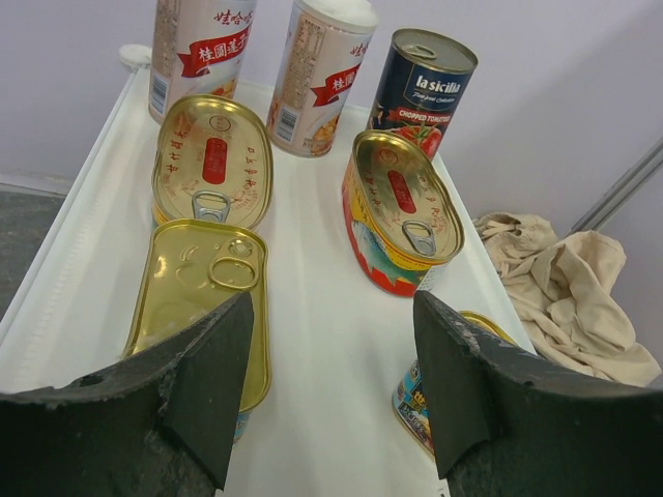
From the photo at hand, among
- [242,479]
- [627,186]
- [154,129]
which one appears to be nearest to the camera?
[242,479]

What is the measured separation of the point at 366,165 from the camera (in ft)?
1.028

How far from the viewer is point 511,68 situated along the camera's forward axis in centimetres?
59.4

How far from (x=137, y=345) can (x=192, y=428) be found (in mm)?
79

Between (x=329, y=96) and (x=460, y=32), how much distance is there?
33.1 cm

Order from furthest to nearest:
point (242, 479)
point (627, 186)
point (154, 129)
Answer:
point (627, 186), point (154, 129), point (242, 479)

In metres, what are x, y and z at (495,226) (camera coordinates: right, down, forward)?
(0.308, -0.042, 0.787)

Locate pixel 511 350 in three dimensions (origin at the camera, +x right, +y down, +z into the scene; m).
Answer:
(0.039, 0.023, 0.090)

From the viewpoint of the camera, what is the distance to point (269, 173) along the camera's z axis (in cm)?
26.4

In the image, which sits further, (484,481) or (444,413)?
(444,413)

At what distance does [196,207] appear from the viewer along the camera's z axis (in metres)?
0.222

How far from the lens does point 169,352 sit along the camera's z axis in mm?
90

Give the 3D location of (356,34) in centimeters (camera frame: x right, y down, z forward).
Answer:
(1.4, -15.5, 29.2)

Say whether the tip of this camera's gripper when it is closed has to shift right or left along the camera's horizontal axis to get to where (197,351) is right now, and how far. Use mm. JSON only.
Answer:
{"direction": "left", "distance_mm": 29}

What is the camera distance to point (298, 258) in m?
0.276

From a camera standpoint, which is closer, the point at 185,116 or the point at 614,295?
the point at 185,116

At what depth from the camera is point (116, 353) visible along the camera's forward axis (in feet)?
0.626

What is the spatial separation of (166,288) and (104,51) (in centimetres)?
48.4

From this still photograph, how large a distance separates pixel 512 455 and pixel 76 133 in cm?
68.9

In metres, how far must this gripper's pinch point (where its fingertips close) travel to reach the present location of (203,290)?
0.063

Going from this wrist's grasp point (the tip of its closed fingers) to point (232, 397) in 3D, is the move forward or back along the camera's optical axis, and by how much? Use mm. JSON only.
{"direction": "back", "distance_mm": 32}

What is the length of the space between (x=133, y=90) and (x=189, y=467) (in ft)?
1.120

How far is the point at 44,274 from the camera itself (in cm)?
20.2

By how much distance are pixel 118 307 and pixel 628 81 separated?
0.783m

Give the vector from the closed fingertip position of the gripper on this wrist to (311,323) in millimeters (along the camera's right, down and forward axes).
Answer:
(-14, 26, 92)

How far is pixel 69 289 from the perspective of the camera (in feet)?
0.665

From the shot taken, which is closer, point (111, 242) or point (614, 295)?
point (111, 242)
